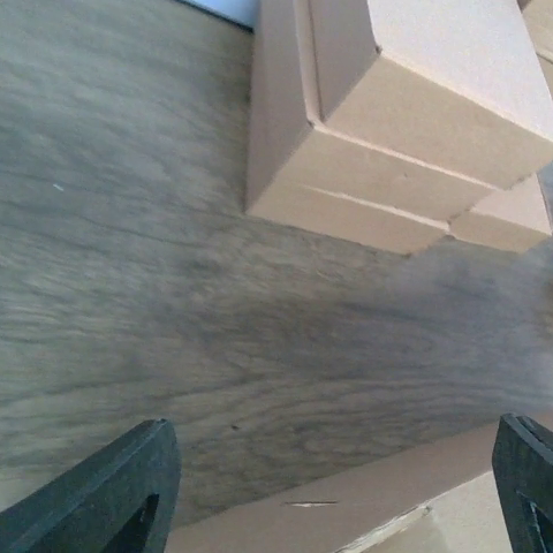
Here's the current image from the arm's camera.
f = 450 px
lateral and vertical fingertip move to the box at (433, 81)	right: 5.8 centimetres, then up: 6.7 centimetres
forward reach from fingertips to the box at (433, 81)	21.8 centimetres
